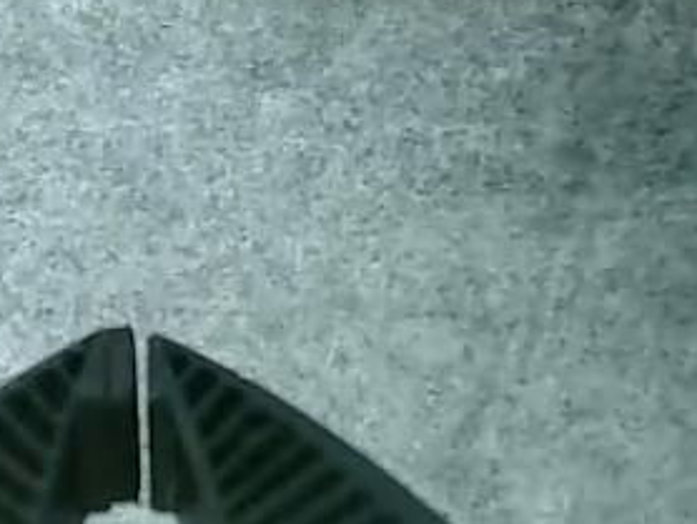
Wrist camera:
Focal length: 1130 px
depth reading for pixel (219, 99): 232 mm
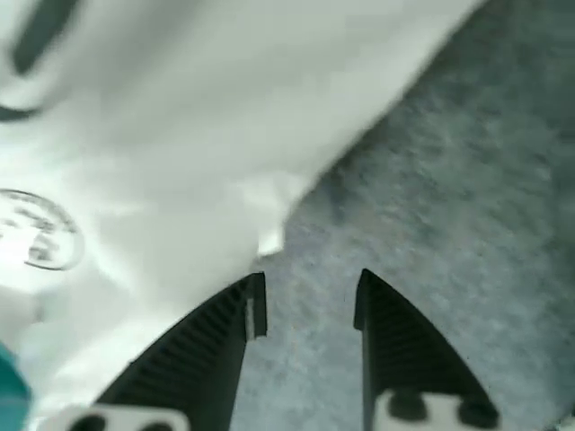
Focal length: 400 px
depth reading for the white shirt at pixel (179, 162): 135 mm
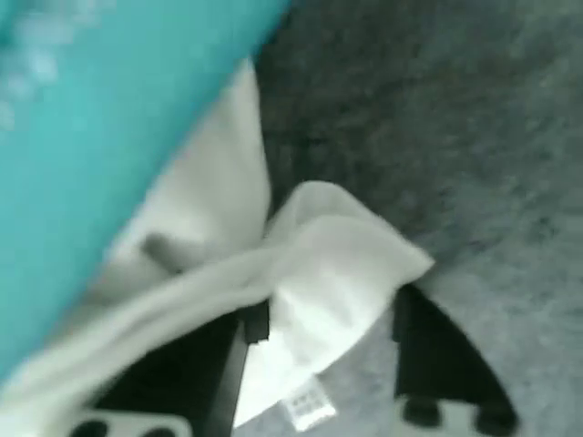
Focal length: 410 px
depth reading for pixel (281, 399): 134 mm
